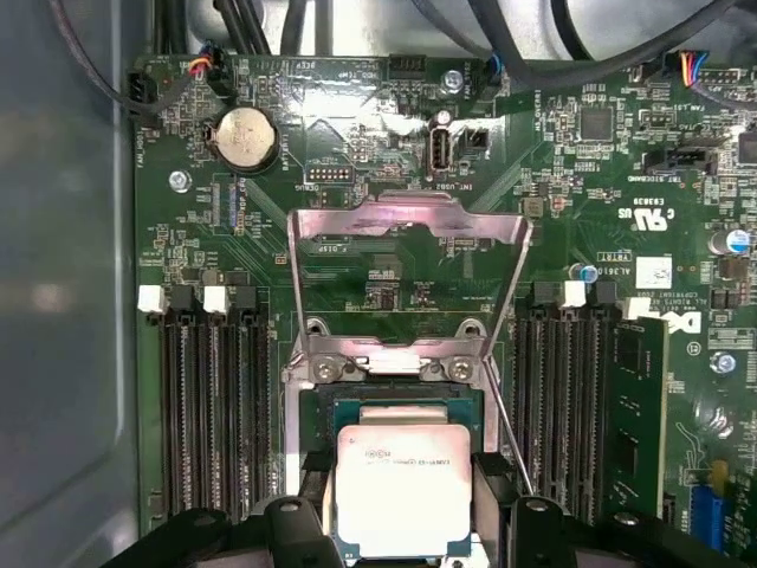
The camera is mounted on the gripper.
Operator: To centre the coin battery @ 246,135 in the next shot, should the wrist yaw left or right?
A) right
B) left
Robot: B
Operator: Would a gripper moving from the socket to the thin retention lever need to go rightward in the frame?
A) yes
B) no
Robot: A
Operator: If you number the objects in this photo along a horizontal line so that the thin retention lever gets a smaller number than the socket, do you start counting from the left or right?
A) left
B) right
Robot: B
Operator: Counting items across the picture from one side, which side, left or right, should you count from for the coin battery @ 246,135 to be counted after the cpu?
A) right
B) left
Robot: A
